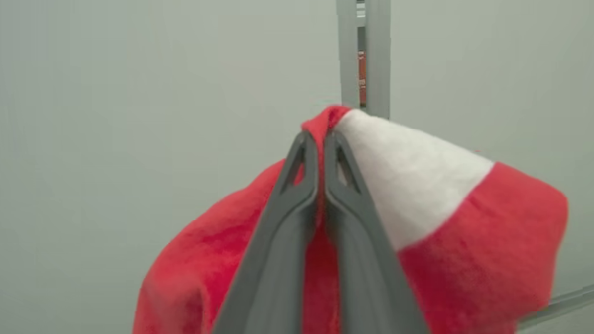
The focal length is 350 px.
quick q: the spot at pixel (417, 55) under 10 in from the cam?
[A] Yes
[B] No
[B] No

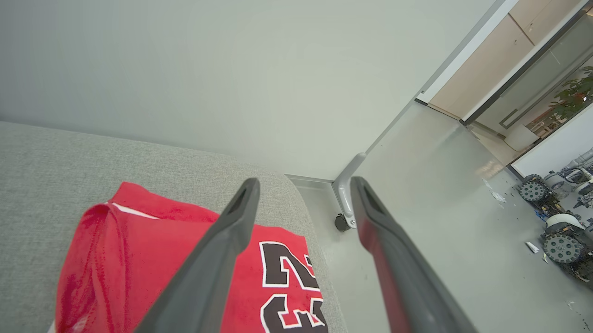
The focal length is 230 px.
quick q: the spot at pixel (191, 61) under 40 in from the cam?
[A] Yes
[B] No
[A] Yes

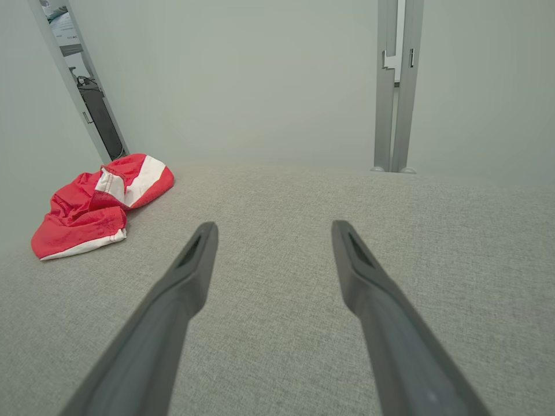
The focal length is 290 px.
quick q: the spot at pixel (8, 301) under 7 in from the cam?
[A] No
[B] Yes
[A] No

